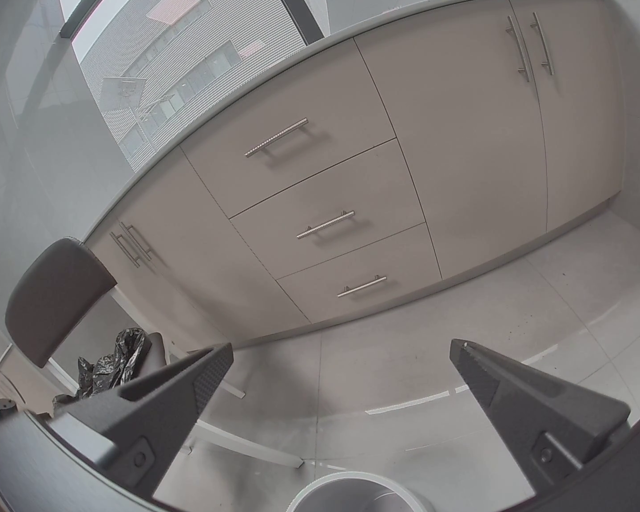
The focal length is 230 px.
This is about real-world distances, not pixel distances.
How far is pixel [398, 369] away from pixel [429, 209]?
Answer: 0.467 meters
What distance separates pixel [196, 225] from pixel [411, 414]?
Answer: 0.760 meters
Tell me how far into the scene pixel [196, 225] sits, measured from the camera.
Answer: 0.589 meters
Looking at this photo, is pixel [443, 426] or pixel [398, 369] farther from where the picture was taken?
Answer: pixel [398, 369]
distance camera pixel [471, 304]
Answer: 0.644 meters
